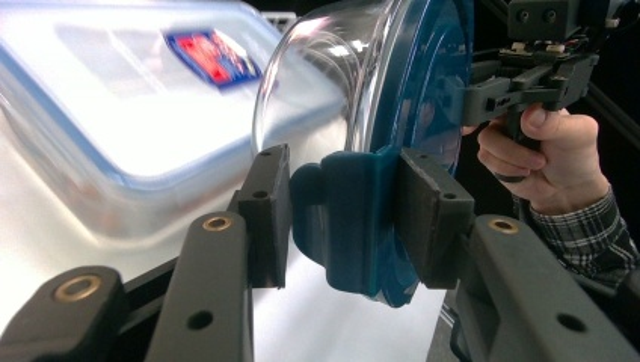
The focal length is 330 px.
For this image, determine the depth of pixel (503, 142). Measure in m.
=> 0.275 metres
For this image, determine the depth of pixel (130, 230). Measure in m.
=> 0.361 metres
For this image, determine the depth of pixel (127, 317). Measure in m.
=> 0.061 metres
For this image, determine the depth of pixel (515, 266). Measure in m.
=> 0.061 metres
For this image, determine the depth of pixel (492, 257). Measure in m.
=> 0.064 metres
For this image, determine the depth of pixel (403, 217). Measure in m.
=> 0.101 metres
